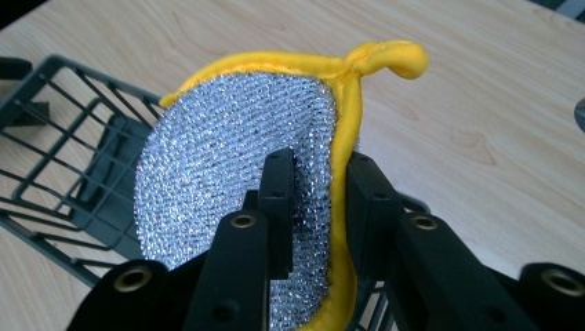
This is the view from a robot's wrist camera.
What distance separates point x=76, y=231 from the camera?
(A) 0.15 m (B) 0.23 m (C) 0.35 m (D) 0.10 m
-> (B)
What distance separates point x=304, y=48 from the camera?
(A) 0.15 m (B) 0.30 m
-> (B)
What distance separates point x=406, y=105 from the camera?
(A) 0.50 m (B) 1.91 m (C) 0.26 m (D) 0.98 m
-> (C)
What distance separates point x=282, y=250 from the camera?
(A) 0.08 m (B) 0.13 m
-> (A)
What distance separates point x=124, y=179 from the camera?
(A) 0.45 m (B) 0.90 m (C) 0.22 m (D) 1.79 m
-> (C)
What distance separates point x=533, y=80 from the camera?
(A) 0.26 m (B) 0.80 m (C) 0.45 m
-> (A)
